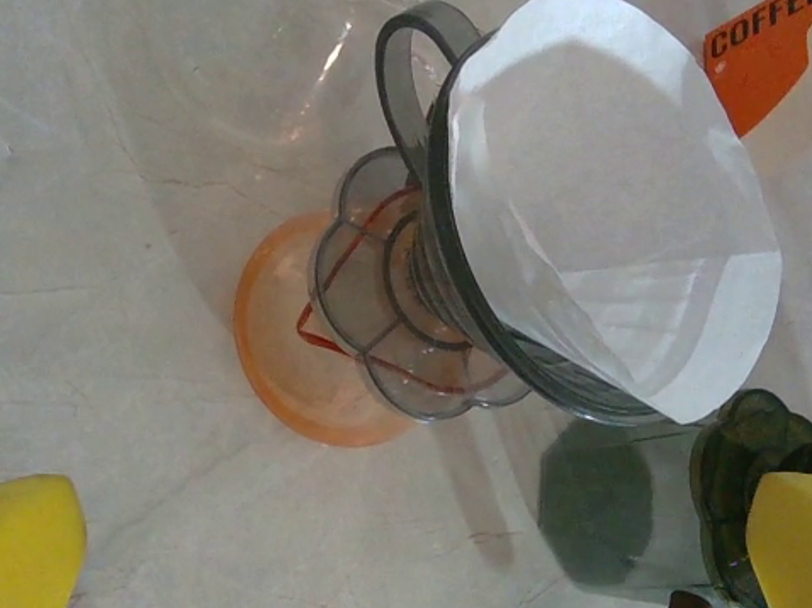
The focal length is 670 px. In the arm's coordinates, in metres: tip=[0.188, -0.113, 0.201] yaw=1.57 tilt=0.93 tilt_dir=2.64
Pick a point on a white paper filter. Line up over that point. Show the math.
White paper filter: at (614, 223)
Going straight down, the gripper lands at: (133, 496)
Gap right in the image ≈ 0.097 m
Gap up in the image ≈ 0.077 m
Image right, in the arm's axes = (cos(yaw), sin(yaw)) = (cos(1.57), sin(1.57)) = (0.001, 1.000)
Image up, in the arm's axes = (-sin(yaw), cos(yaw)) = (-1.000, 0.001)
Move = gap right × image right + gap up × image up = 0.097 × (0.001, 1.000) + 0.077 × (-1.000, 0.001) = (-0.077, 0.097) m
New position = tip + move = (0.188, -0.113) + (-0.077, 0.097) = (0.111, -0.016) m
Distance to move = √((-0.077)² + 0.097²) = 0.124 m
Already lined up (within 0.02 m)? 0.124 ≥ 0.02, so no
